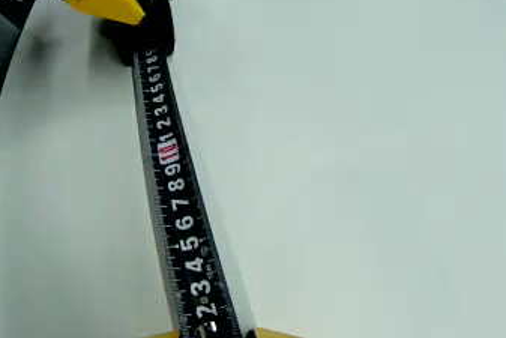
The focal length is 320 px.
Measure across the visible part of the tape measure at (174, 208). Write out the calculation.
Physical span ≈ 2.4 cm
Opposite edges: (153, 215), (202, 201)
Apparent span = √((202 - 153)² + (215 - 201)²) = 51 px
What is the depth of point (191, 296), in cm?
12.2
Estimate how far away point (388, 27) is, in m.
0.23
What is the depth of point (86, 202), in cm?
16.3
